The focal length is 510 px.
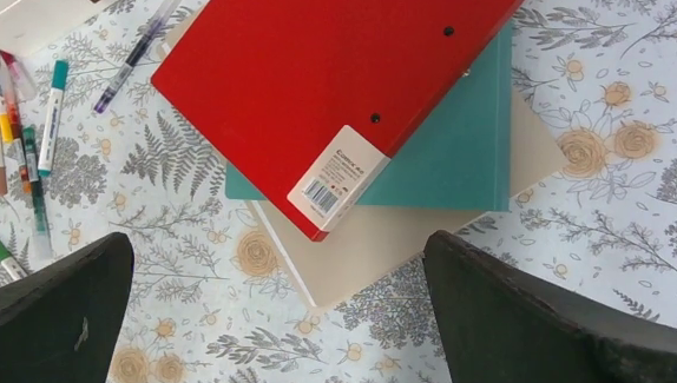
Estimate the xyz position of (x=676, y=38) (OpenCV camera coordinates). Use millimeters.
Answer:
(262, -120, 424)

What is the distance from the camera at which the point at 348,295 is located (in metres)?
0.447

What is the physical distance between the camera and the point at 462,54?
1.305 ft

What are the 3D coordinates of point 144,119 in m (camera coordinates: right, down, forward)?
(-0.194, -0.072, 0.489)

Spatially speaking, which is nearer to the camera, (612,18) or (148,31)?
(612,18)

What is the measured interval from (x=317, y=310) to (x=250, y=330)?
65 mm

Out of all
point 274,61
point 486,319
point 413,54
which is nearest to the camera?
point 486,319

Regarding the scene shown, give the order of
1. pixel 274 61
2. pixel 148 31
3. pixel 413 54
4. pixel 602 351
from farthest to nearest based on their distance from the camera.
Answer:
1. pixel 148 31
2. pixel 274 61
3. pixel 413 54
4. pixel 602 351

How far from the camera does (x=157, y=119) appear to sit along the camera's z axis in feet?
1.599

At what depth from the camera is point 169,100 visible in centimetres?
47.7

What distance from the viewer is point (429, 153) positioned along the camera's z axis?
0.415 metres

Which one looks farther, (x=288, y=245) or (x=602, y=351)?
(x=288, y=245)

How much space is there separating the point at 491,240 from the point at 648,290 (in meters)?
0.117

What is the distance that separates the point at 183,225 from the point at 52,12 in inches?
9.88

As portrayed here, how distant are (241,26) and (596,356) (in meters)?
0.445

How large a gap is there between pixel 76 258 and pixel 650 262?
42.7 cm

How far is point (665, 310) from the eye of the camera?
0.414m

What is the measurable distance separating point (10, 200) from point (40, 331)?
51.4cm

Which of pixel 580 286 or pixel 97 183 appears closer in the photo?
pixel 580 286

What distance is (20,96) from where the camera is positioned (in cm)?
51.3

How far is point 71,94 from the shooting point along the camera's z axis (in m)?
0.505

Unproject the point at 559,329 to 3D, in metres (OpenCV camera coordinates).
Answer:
(0.033, 0.021, 0.082)

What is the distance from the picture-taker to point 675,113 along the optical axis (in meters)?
0.421
